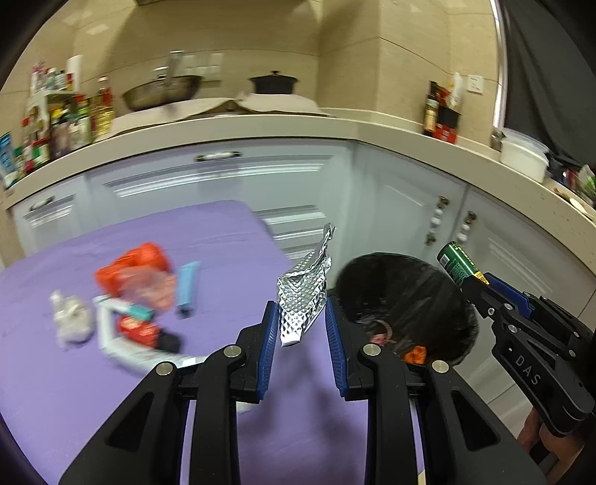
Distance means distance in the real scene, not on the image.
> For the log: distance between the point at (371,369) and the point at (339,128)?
66.0cm
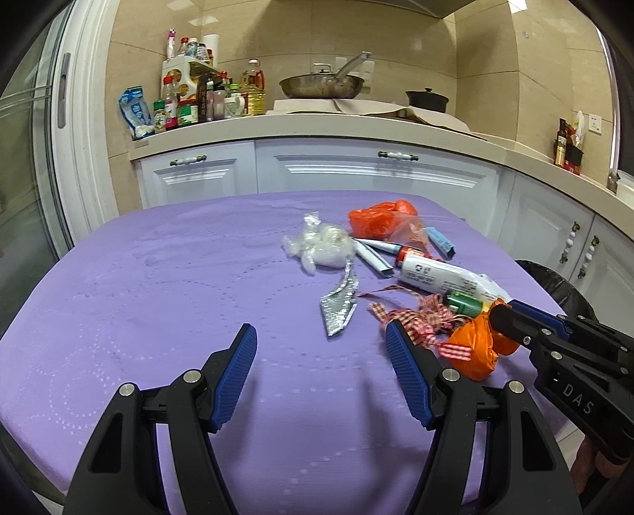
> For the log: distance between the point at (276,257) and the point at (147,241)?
22.3cm
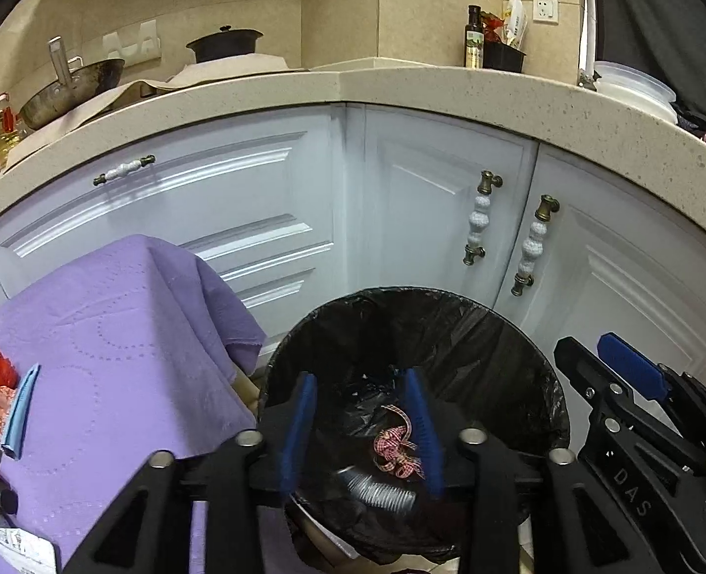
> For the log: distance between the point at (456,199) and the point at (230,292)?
38.5cm
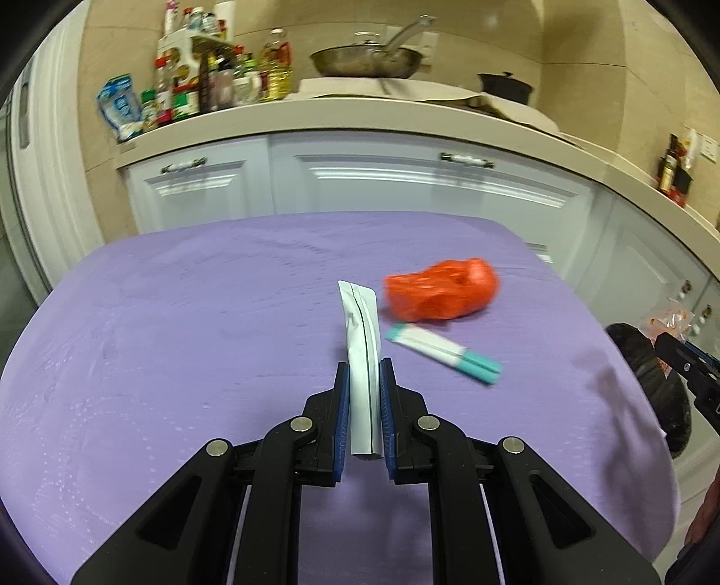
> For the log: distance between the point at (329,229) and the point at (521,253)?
26.2cm
